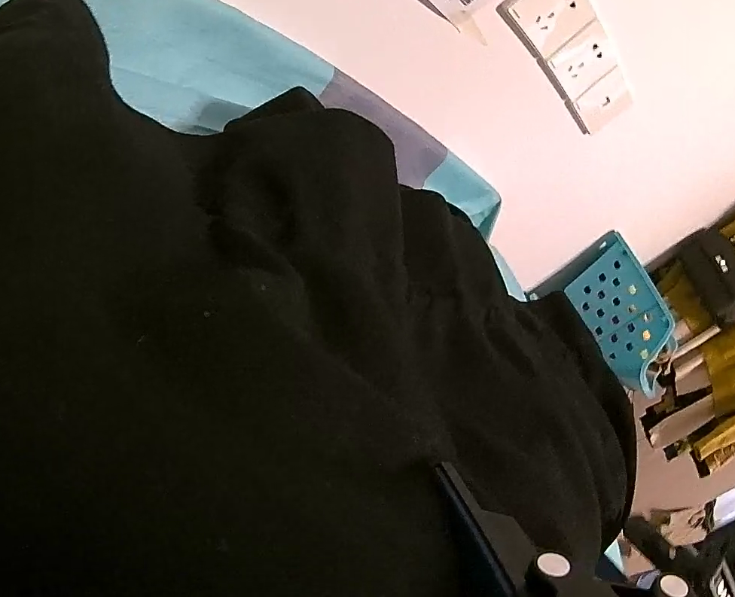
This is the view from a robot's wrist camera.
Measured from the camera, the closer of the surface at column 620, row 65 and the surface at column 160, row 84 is the surface at column 160, row 84.
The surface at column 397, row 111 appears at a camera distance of 41.2 centimeters.
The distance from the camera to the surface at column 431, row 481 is 10.1 centimeters.
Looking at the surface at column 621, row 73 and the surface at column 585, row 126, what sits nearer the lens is the surface at column 621, row 73.
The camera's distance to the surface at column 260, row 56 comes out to 30.1 centimeters.
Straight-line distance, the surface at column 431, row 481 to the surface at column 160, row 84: 24.3 centimeters.
